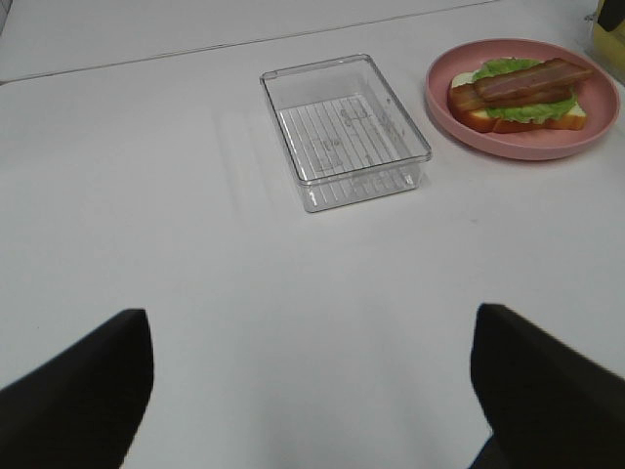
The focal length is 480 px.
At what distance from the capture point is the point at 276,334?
39.1 centimetres

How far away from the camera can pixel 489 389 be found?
11.2 centimetres

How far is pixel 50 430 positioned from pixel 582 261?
1.480 feet

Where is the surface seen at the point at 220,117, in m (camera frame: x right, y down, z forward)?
(-0.110, -0.115, 0.583)

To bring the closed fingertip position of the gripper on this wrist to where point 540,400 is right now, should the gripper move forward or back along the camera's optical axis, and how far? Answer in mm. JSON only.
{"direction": "back", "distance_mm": 30}

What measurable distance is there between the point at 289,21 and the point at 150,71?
224 millimetres

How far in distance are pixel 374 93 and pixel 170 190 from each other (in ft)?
0.841

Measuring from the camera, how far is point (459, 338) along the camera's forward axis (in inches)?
15.13

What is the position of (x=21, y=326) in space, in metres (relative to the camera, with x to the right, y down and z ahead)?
(-0.240, 0.095, 0.405)

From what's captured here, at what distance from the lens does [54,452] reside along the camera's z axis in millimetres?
77

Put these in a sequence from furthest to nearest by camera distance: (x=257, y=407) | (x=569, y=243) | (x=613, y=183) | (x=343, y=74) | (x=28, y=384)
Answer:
(x=343, y=74) → (x=613, y=183) → (x=569, y=243) → (x=257, y=407) → (x=28, y=384)

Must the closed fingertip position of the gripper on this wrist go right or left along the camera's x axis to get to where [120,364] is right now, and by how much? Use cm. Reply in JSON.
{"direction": "left", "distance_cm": 4.0}

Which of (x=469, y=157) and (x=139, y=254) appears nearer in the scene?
(x=139, y=254)

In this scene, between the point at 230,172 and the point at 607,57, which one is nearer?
the point at 230,172

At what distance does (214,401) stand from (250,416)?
0.099ft

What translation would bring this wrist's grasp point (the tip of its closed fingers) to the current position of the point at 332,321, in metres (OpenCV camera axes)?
(0.018, 0.058, 0.276)

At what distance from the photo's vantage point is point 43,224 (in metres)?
0.478

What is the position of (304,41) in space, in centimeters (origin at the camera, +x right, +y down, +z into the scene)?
(-1.0, -24.6, 69.3)

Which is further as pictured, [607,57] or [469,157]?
[607,57]

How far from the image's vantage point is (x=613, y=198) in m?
0.477

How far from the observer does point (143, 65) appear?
0.664 m

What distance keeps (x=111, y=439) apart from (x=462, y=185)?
1.474ft

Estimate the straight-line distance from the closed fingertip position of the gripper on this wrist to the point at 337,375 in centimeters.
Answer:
26.3

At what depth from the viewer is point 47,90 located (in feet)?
2.072

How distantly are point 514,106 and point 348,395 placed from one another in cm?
36.5

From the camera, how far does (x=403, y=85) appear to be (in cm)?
61.5

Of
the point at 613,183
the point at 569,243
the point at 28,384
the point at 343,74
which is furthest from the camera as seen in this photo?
the point at 343,74
